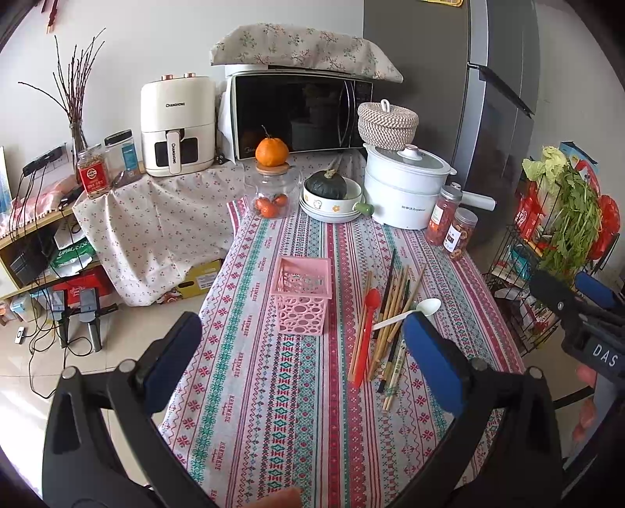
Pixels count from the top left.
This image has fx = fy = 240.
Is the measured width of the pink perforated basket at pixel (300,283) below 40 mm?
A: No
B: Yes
A
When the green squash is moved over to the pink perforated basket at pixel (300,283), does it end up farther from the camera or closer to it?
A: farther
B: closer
B
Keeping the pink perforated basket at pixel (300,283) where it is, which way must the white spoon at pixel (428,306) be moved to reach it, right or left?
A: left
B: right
A
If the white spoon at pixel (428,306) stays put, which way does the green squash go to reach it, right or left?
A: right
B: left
A
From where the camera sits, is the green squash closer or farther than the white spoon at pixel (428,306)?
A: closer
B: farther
B
